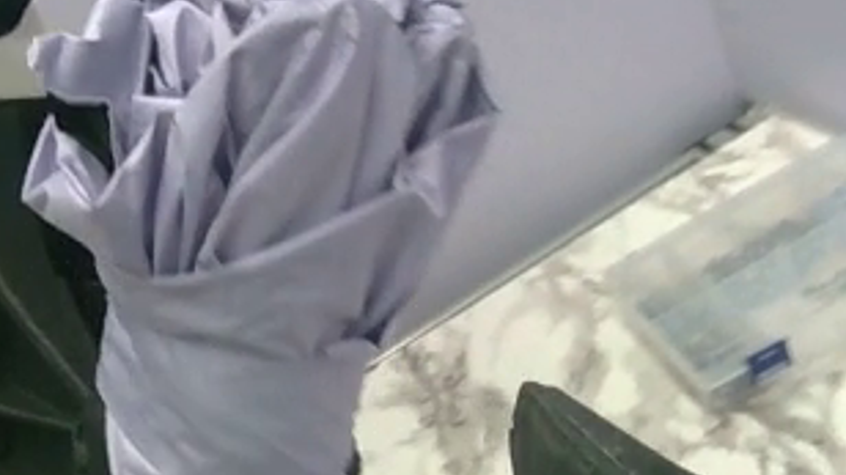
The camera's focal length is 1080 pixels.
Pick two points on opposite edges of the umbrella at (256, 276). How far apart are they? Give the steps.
Actual size ≈ 7.0 cm
Edge pixels: (25, 199), (395, 323)
Size in pixels = √((395 - 25)² + (323 - 199)²) = 390 px
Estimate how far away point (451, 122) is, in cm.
18.1
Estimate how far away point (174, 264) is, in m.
0.183
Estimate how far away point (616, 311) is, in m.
0.793
